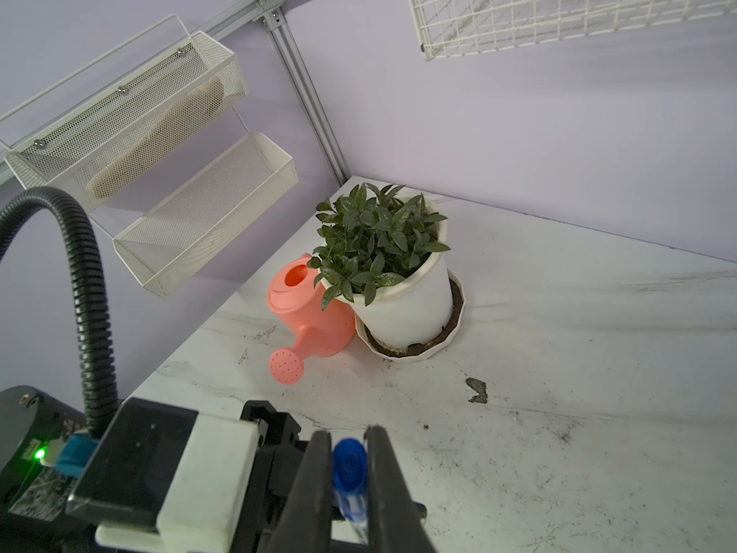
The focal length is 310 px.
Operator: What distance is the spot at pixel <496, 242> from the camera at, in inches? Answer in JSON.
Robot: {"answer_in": 19.7}
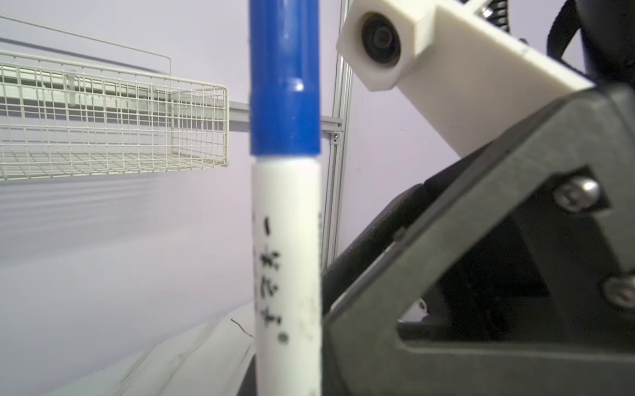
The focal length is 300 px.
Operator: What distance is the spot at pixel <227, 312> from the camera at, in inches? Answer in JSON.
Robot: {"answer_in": 23.2}
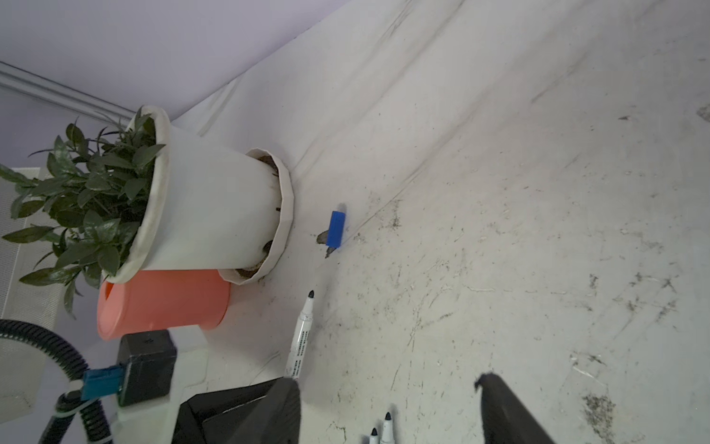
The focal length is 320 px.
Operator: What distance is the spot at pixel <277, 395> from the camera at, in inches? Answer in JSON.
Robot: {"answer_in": 3.5}
